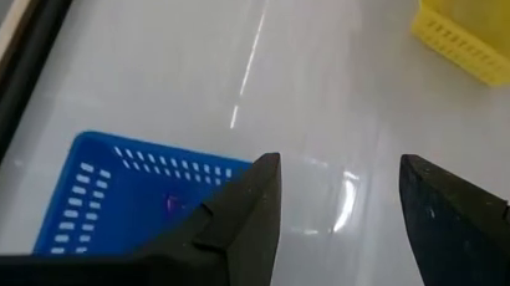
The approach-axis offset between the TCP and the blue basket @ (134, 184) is 14.9 cm.
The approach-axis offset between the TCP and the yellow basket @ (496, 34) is 27.4 cm.
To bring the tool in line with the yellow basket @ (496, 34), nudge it right.
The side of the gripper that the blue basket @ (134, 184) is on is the left.
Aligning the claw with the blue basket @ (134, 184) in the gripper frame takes 13.1 cm to the left and 9.6 cm down.
